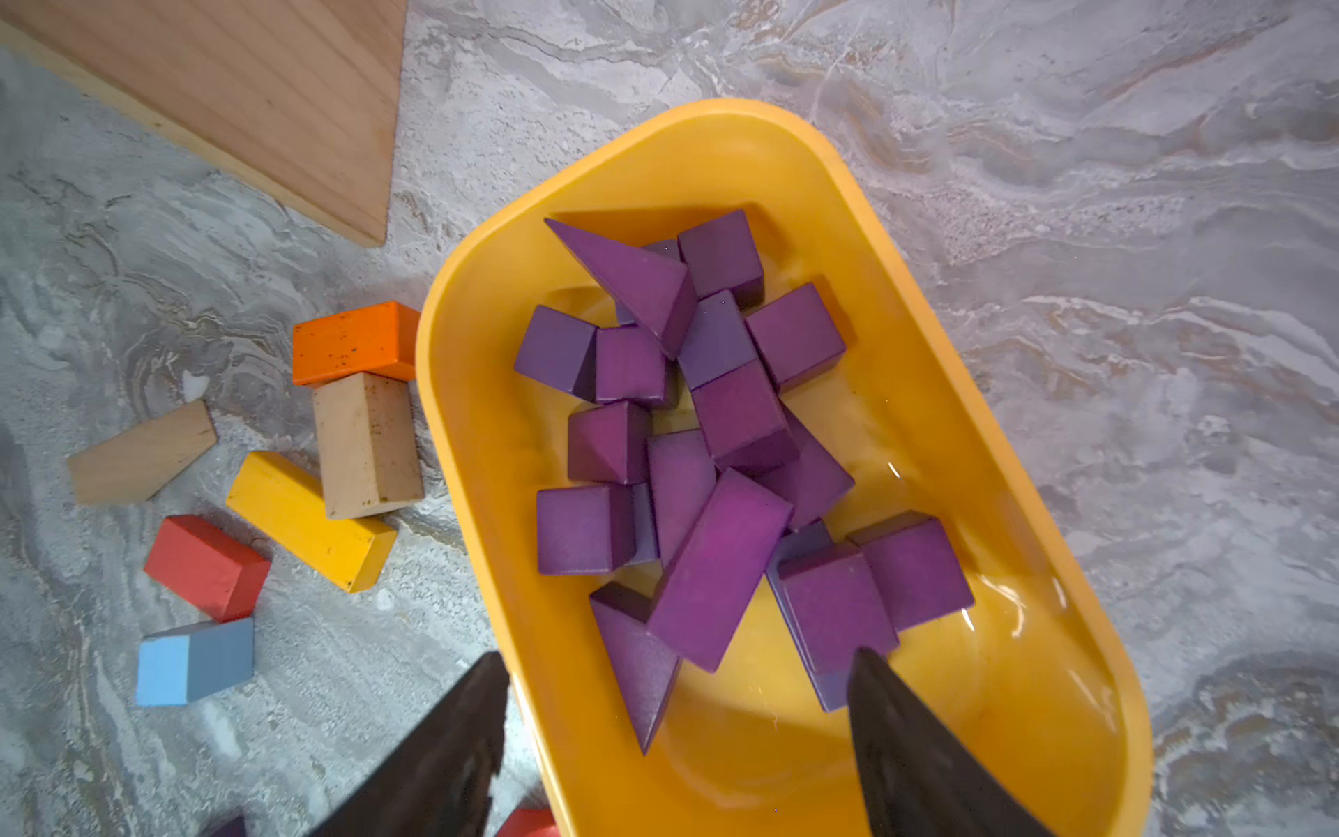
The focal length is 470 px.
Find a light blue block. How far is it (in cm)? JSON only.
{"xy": [197, 660], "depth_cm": 22.3}
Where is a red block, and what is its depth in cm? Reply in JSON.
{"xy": [202, 565], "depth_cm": 24.2}
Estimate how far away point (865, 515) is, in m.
0.193
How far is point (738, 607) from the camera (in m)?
0.169
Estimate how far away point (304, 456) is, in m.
0.257
